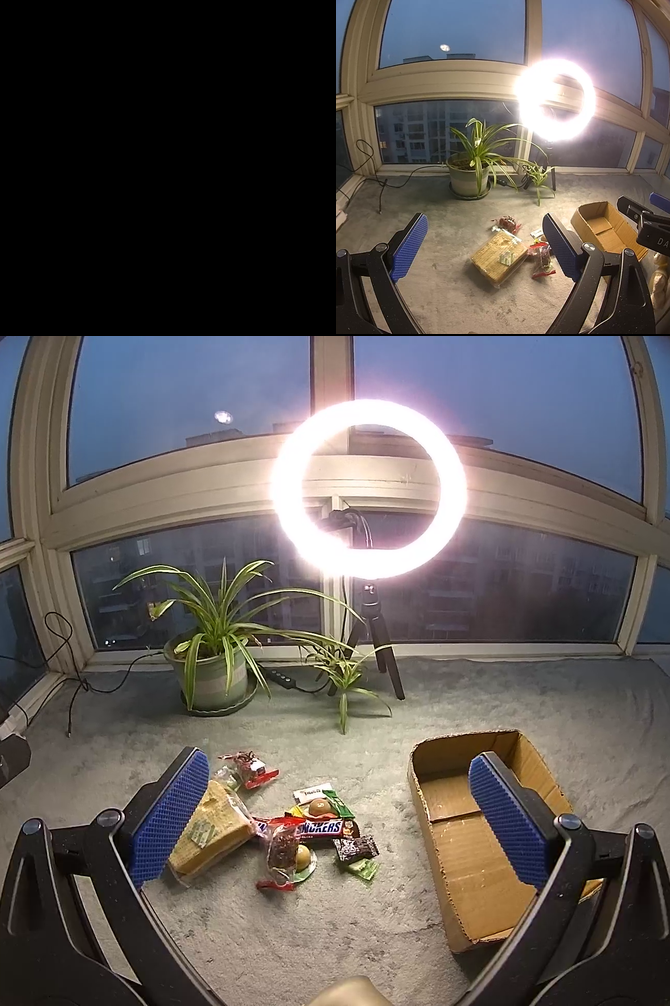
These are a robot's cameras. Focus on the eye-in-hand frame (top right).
Do you think the potted spider plant at column 468, row 176 or the yellow cracker pack at column 500, row 254 is closer to the camera? Answer: The yellow cracker pack.
The yellow cracker pack at column 500, row 254 and the potted spider plant at column 468, row 176: distance? Answer in inches. Answer: Approx. 10.0 in.
Find the distance between the spot at pixel column 566, row 47 and the spot at pixel column 539, row 210. Answer in inches. Answer: Approx. 27.1 in.
What's the camera depth reading for the spot at pixel column 571, row 254? Answer in inches. Answer: Approx. 2.8 in.
Measure how far the spot at pixel column 432, row 149 and the spot at pixel column 478, row 279 are from each other. Answer in inches. Answer: Approx. 21.8 in.
What's the depth of the spot at pixel column 566, row 47 in this frame? Answer in inches. Answer: Approx. 20.1 in.
